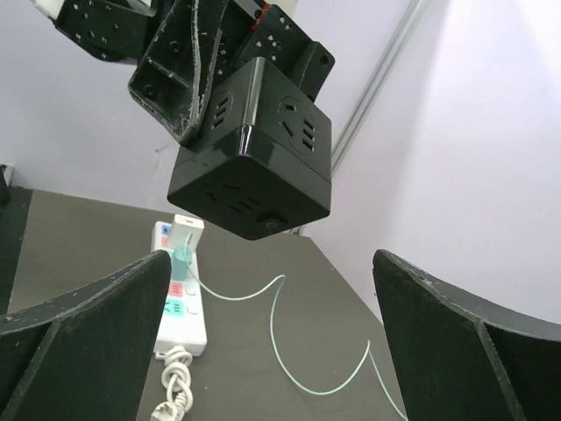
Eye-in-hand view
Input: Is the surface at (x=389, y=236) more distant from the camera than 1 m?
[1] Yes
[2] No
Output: 2
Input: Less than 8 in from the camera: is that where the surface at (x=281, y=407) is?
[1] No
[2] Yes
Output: 1
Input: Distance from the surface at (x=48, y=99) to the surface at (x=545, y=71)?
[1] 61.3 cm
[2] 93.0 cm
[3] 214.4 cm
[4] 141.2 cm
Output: 2
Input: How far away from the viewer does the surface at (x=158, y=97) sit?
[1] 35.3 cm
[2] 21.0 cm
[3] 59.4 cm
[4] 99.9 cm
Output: 2
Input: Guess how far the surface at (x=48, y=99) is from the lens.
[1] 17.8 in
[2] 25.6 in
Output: 2
